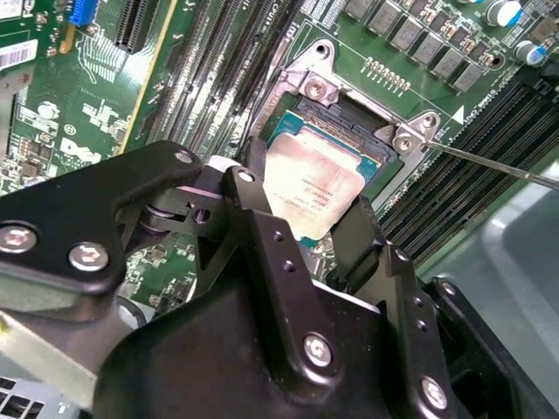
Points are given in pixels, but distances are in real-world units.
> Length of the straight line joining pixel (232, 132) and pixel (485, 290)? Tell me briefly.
Around 142 mm.
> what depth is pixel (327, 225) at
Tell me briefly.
Close to 160 mm.
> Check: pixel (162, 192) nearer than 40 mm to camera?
nope
